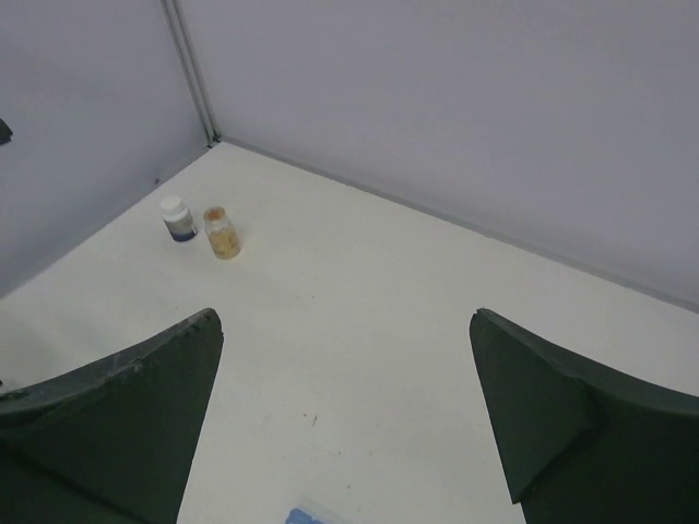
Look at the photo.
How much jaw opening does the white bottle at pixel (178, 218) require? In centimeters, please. about 5.2 centimeters
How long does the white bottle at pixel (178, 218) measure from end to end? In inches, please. about 3.6 inches
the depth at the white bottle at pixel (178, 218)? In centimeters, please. about 79.5 centimeters
